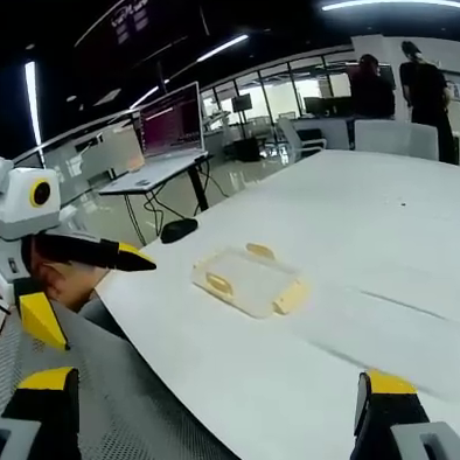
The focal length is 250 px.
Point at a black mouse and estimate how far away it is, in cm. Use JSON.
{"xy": [178, 230], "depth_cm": 59.5}
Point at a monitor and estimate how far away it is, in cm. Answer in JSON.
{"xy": [172, 119], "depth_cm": 76.8}
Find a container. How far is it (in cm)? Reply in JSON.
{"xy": [250, 281], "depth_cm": 37.9}
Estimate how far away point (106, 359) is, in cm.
26.3
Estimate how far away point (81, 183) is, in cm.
455.6
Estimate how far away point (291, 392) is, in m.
0.212
